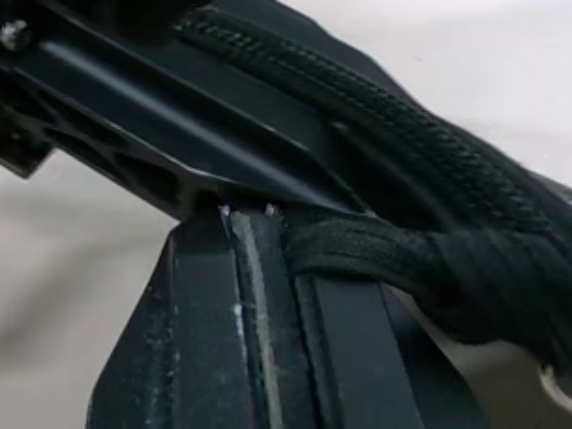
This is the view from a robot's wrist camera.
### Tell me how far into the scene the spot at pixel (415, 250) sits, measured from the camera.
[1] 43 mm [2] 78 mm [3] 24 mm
2

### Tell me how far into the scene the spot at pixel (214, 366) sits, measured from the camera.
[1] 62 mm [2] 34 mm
1

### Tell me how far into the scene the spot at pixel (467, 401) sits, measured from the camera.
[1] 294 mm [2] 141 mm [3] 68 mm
3

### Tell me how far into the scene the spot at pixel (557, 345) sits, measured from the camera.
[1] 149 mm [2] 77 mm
2

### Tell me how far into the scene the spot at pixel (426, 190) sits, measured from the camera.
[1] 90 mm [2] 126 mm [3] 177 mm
1

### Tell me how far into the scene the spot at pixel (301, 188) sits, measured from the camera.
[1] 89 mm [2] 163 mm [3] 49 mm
1

